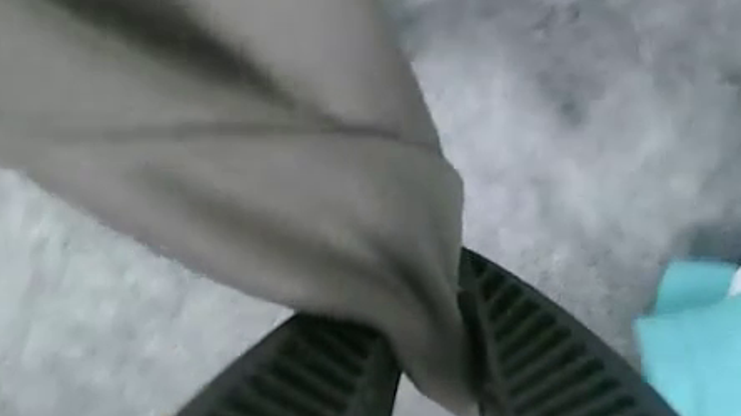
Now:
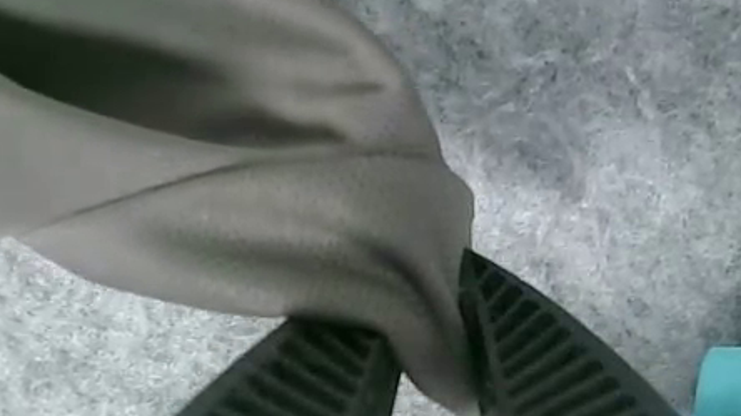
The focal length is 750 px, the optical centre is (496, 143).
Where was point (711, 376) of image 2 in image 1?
[670, 284]
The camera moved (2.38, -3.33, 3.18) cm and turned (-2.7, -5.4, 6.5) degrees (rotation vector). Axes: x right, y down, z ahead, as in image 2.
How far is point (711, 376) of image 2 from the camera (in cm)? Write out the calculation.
Same point in image 1: (670, 284)
Lens distortion: small
Corrected for the turn = (670, 284) rotated by (2.7, 5.4, -6.5) degrees = (758, 226)
Shift in y = 226 - 376 = -150 px
Pixels from centre = 226 - 143 = 83 px
Depth = (focal length * move down - pixels from centre * move ahead) / shift = (750 * (-3.33) - 83 * 3.18) / (-150) = (-2497.5 - 263.94) / (-150) = -2761.44 / (-150) = 18.4 cm
